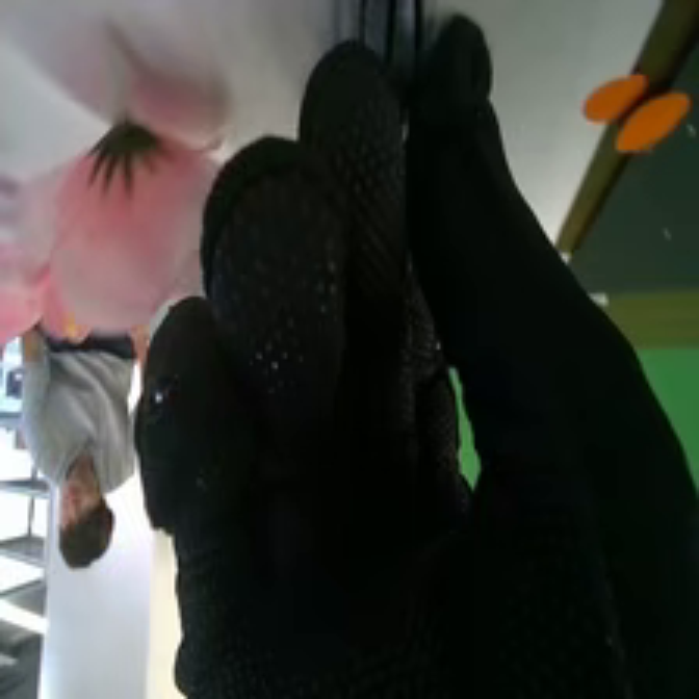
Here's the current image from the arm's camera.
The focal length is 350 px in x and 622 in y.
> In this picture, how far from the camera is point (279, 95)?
around 103 millimetres
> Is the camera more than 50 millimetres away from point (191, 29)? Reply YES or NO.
YES
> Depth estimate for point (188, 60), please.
around 95 millimetres
